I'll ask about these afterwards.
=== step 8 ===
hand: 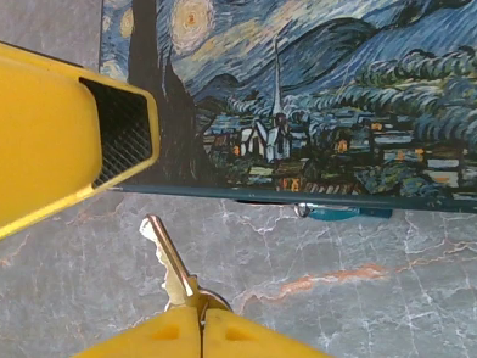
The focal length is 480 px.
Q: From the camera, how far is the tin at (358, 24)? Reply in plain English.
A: Looks like 11.9 cm.
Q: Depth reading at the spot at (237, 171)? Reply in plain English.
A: 14.5 cm, roughly.
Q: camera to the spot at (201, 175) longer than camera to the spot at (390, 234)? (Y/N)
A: N
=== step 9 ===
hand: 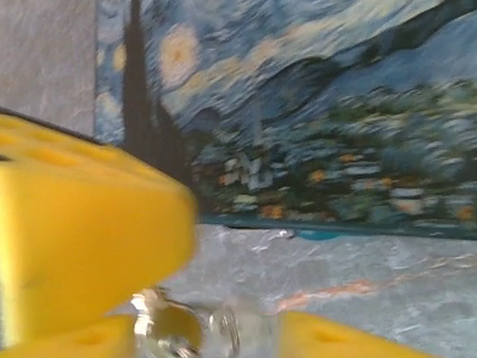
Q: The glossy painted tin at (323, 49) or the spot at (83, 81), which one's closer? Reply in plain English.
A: Closer: the glossy painted tin at (323, 49)
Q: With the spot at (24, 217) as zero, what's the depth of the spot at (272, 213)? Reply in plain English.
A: Roughly 6.6 cm farther from the camera.
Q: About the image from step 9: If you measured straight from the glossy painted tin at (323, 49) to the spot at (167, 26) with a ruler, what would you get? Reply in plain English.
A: About 7.3 cm, straight-line.
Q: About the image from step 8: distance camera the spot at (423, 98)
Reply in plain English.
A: 10.8 cm or so.
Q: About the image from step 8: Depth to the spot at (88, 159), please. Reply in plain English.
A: Approximately 6.8 cm.
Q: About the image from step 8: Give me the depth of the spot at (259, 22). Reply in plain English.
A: The camera is 14.0 cm from the spot at (259, 22).
